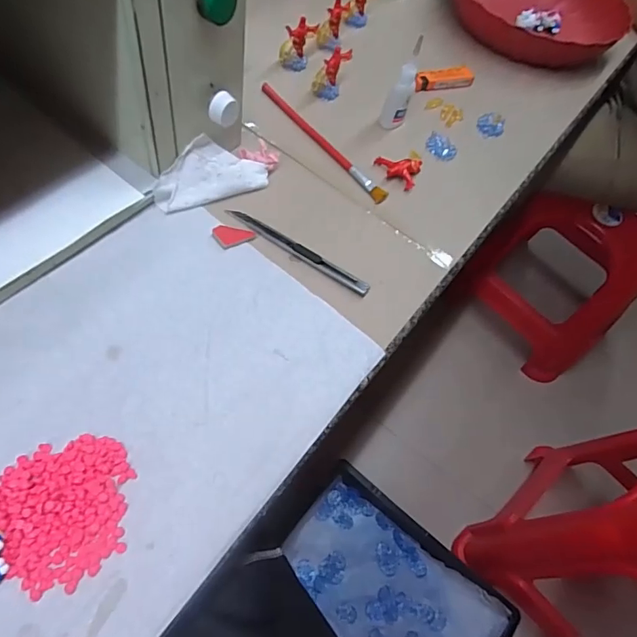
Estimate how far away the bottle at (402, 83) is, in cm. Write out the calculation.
Edges: (423, 36), (386, 130)
True span across the view: about 10.6 cm
Span in the image = sqrt((423 - 386)^2 + (130 - 36)^2) = 101 px
Focal length: about 460 px
Depth = focal length * true span / span in the image = 460 * 10.6 / 101 = 48.3 cm
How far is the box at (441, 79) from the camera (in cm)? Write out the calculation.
Edges: (415, 82), (474, 75)
True span across the view: about 7.2 cm
Span in the image = sqrt((474 - 415)^2 + (82 - 75)^2) = 59 px
Depth = focal length * true span / span in the image = 460 * 7.2 / 59 = 56.1 cm
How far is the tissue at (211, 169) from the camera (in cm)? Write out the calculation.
Edges: (154, 199), (267, 167)
True span across the view: about 10.7 cm
Span in the image = sqrt((267 - 154)^2 + (199 - 167)^2) = 117 px
Depth = focal length * true span / span in the image = 460 * 10.7 / 117 = 42.1 cm
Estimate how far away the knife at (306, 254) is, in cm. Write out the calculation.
Edges: (231, 211), (367, 292)
True span across the view: about 14.2 cm
Span in the image = sqrt((367 - 231)^2 + (292 - 211)^2) = 158 px
Depth = focal length * true span / span in the image = 460 * 14.2 / 158 = 41.3 cm
